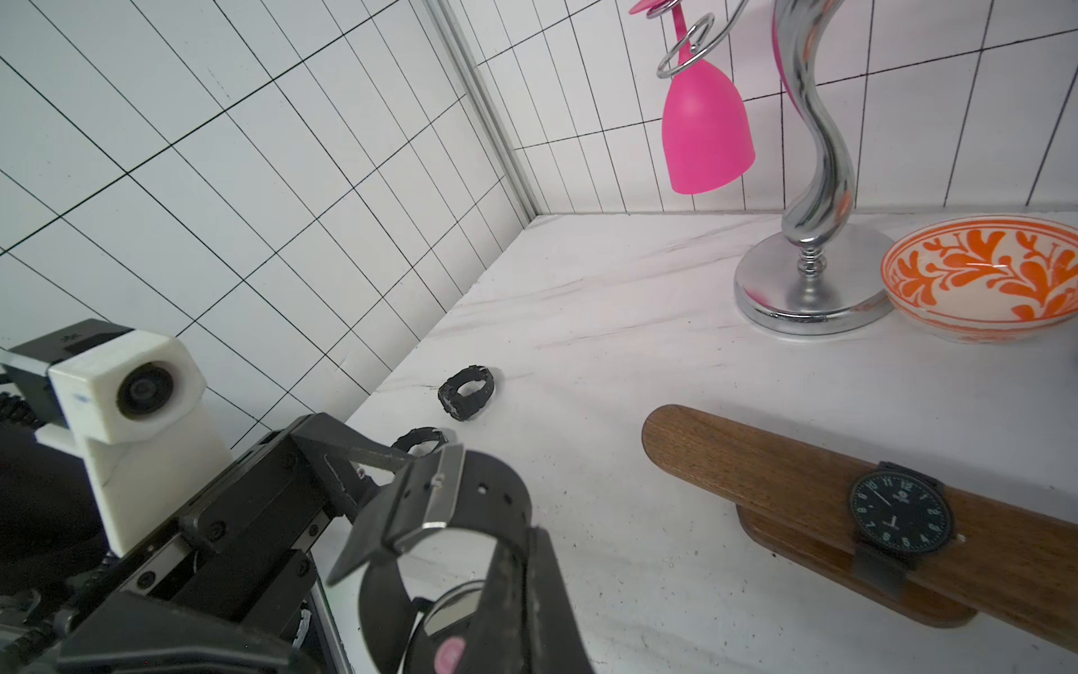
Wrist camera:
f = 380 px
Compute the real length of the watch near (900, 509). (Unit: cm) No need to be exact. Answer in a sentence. It measures roughly 7 cm.
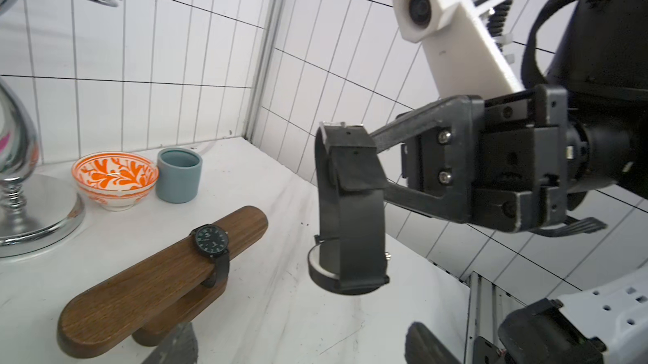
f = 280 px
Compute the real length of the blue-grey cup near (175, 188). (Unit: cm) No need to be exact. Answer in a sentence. It measures roughly 10 cm.
